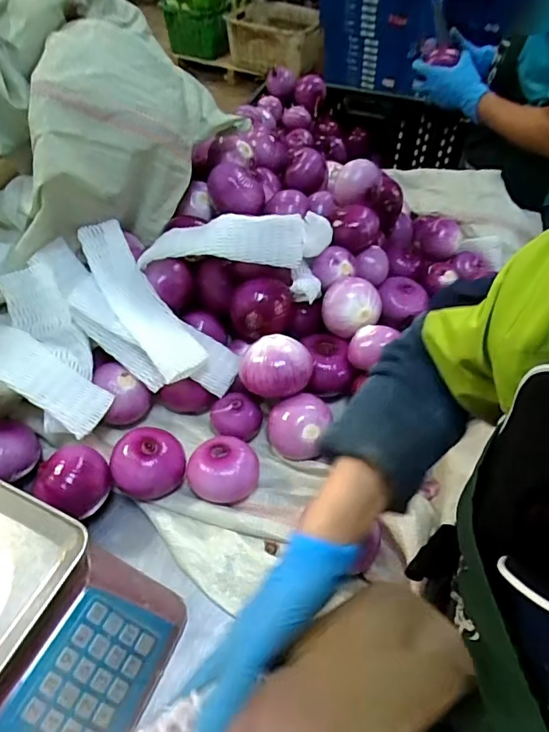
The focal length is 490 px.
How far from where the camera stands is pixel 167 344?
0.639 meters

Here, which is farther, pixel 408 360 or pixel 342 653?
pixel 408 360

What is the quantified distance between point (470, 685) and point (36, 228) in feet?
2.123

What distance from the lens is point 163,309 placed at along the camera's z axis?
0.665 m

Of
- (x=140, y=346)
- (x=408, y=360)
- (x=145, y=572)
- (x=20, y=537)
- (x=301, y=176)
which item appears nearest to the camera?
(x=408, y=360)

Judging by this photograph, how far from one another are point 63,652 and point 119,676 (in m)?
0.060

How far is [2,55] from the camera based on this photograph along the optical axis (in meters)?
0.650

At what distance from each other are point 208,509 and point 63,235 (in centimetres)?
41.2

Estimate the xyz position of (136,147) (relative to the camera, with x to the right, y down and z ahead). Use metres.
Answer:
(-0.171, -0.272, 0.608)

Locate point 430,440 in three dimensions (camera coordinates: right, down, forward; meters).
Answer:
(0.130, 0.062, 0.407)

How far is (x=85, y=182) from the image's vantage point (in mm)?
620

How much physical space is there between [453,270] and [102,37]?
24.22 inches

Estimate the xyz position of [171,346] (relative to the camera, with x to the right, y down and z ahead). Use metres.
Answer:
(-0.135, -0.025, 0.638)

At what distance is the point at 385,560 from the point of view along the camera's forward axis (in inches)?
22.32

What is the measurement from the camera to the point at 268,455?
2.209 feet

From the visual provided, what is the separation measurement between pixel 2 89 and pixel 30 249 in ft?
0.725

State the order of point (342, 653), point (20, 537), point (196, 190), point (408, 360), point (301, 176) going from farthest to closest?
point (301, 176), point (196, 190), point (20, 537), point (408, 360), point (342, 653)

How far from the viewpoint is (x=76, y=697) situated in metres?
0.453

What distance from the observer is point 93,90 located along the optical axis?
1.911 ft

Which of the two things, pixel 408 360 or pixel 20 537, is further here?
pixel 20 537

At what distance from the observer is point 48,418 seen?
1.951 ft

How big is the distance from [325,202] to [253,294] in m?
0.257

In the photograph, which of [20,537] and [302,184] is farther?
[302,184]
